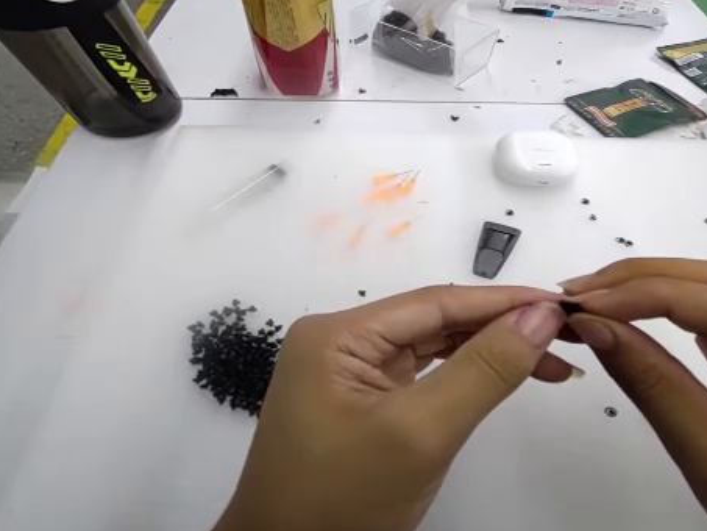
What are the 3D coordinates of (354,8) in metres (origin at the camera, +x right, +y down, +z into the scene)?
(-0.001, -0.332, 0.415)

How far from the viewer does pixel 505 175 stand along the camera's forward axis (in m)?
0.314

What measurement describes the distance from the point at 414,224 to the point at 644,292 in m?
0.181

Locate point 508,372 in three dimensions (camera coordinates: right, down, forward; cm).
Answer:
(4.4, 3.8, 14.6)

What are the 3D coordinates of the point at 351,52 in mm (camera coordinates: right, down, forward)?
(-4, -274, 427)

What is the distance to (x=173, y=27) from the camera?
0.452 meters

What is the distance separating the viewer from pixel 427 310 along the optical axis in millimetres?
161

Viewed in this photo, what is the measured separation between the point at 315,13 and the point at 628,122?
0.900 ft

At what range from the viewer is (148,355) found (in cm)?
28.5

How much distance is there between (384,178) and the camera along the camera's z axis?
326 mm

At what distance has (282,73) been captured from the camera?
36.0cm

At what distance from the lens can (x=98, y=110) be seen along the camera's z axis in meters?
0.358

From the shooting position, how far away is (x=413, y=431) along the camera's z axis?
0.138 metres

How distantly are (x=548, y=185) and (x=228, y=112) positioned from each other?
26.4 cm

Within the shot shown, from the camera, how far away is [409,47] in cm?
38.9
